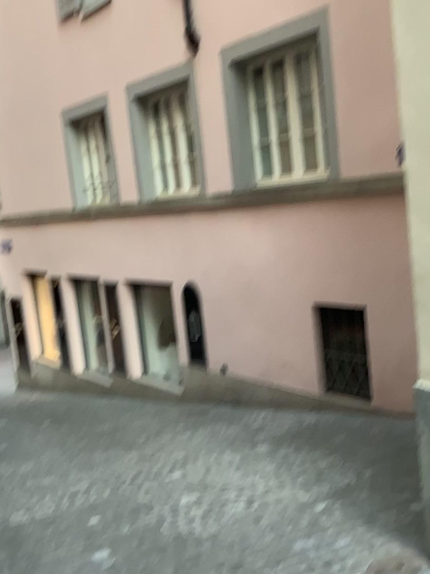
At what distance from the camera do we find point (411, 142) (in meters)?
3.29

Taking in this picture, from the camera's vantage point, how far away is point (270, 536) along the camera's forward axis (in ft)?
13.8

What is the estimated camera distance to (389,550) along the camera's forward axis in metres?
3.71

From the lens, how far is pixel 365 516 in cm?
426

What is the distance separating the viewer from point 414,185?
3.30 meters

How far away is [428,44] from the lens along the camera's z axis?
3121mm

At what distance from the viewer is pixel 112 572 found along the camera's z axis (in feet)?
13.6

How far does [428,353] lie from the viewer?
335cm

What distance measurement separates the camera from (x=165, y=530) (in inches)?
182
